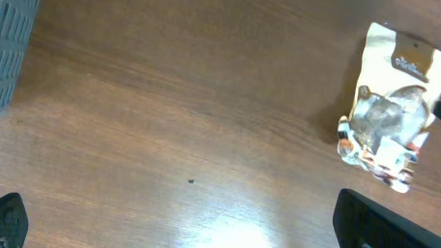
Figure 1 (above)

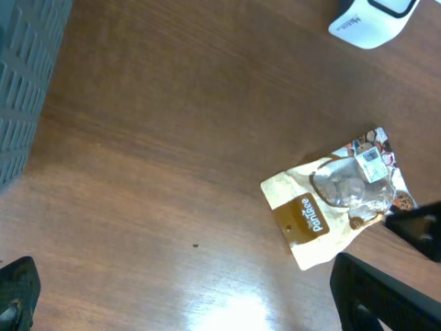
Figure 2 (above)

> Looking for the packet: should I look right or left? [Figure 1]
right
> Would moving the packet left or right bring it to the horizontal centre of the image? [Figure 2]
left
